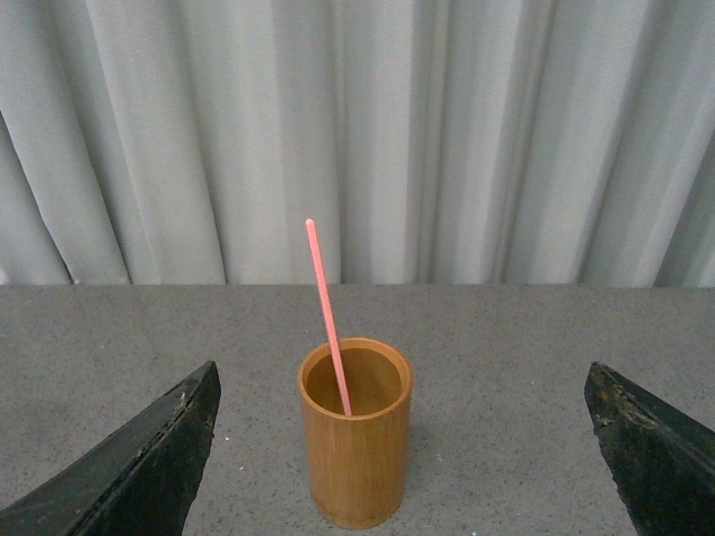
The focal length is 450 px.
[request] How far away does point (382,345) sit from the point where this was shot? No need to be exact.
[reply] ~34 cm
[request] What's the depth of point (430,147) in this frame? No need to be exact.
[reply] ~59 cm
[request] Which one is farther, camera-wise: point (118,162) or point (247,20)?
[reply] point (118,162)
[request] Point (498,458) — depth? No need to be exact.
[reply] ~40 cm
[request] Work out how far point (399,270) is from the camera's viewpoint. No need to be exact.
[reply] ~65 cm
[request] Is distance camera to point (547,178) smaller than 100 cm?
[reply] yes
